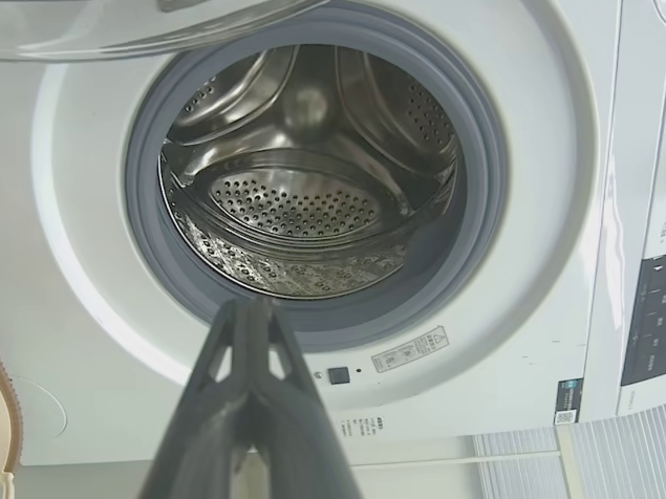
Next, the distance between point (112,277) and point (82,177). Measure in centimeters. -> approx 11.0 cm
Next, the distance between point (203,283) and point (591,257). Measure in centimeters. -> approx 37.1 cm
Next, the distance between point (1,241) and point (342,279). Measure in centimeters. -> approx 35.9 cm
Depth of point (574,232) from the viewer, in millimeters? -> 488 mm.
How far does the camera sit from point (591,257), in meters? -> Its depth is about 0.498 m.
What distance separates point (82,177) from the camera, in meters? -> 0.465 m from the camera.
